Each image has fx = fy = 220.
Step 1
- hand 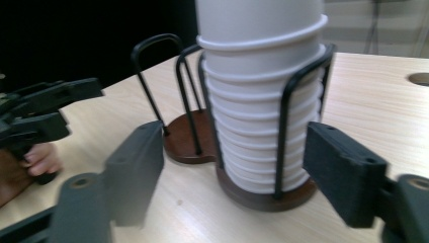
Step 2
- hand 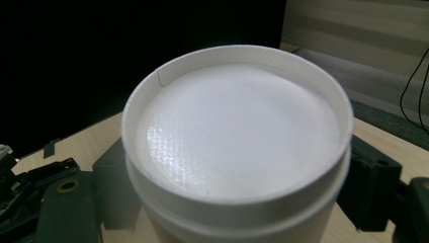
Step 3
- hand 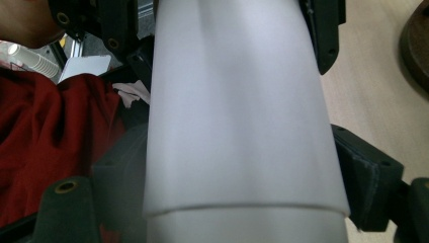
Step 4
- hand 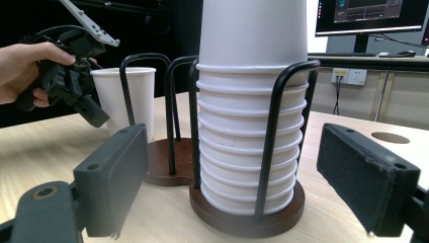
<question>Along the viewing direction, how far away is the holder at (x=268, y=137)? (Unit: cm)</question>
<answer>Estimated at 14.0 centimeters.</answer>
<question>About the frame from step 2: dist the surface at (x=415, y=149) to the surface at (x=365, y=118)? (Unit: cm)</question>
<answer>Roughly 110.2 centimeters.</answer>
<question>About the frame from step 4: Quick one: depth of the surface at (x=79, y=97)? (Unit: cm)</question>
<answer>About 27.5 centimeters from the camera.</answer>
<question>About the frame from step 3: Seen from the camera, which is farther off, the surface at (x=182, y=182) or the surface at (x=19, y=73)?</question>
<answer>My answer is the surface at (x=19, y=73).</answer>
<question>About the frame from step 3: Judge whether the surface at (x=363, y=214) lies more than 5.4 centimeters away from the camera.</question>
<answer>yes</answer>
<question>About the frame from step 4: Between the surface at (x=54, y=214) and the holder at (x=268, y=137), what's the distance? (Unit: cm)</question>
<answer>About 11.5 centimeters.</answer>
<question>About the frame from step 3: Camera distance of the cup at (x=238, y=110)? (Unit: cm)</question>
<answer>Maybe 6.1 centimeters.</answer>
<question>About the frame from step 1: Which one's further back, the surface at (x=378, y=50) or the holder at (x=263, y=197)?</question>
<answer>The surface at (x=378, y=50) lies farther out.</answer>
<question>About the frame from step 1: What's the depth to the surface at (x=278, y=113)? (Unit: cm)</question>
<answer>Around 14.3 centimeters.</answer>
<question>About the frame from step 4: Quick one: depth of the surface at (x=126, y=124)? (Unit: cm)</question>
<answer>30.0 centimeters or so.</answer>
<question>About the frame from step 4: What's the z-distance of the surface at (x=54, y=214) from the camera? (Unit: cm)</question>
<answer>I'd say 5.5 centimeters.</answer>
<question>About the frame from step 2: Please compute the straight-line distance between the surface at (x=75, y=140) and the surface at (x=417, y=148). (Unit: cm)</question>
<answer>It's about 65.5 centimeters.</answer>
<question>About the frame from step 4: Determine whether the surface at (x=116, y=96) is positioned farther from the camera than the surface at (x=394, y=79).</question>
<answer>no</answer>
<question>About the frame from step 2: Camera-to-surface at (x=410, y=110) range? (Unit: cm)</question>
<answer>Roughly 121.1 centimeters.</answer>
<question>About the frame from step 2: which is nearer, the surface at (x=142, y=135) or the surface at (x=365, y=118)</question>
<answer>It looks like the surface at (x=142, y=135) is nearer.</answer>
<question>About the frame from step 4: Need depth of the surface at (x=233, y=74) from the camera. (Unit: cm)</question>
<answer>The surface at (x=233, y=74) sits about 13.8 centimeters away.</answer>
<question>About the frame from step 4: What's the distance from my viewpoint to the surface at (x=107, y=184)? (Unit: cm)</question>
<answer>6.7 centimeters.</answer>
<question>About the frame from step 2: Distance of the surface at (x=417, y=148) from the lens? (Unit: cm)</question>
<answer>It's 36.1 centimeters away.</answer>
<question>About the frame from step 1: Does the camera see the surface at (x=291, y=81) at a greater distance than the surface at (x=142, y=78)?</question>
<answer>no</answer>
